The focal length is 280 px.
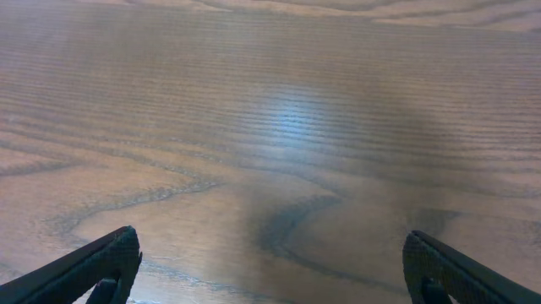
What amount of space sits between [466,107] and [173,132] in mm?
229

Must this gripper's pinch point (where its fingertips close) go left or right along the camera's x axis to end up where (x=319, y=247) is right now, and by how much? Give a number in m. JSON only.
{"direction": "right", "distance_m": 0.032}

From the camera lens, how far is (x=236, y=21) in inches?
10.44

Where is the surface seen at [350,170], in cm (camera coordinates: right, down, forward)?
(5.8, 1.4, 19.3)

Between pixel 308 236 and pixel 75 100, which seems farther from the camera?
pixel 75 100

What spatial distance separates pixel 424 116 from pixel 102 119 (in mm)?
254

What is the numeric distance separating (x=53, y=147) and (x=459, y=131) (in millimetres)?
309

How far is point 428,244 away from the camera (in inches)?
3.19

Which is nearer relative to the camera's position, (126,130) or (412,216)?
(412,216)

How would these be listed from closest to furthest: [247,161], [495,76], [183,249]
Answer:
1. [183,249]
2. [247,161]
3. [495,76]

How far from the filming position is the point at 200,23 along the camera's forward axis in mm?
265

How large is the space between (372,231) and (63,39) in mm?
320

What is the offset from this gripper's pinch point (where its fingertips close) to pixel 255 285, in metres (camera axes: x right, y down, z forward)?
(-0.007, 0.045, 0.067)

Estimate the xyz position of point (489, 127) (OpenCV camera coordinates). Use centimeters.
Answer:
(16.6, -1.7, 20.4)

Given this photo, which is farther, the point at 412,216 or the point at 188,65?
the point at 188,65

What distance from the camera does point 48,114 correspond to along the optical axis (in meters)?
0.223

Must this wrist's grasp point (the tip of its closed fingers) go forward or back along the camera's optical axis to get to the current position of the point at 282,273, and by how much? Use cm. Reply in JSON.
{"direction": "forward", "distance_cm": 7.0}

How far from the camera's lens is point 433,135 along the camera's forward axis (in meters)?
0.203

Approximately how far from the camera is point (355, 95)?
222 millimetres

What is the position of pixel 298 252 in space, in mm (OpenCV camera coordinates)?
(19, 63, 169)

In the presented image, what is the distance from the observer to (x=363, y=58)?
0.239 m

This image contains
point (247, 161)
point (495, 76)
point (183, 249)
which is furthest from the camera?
point (495, 76)

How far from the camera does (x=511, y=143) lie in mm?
198

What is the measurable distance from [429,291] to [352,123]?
14.4 cm

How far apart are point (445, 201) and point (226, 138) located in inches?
6.20

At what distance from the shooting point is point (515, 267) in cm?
16.2

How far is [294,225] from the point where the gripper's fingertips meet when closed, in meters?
0.085
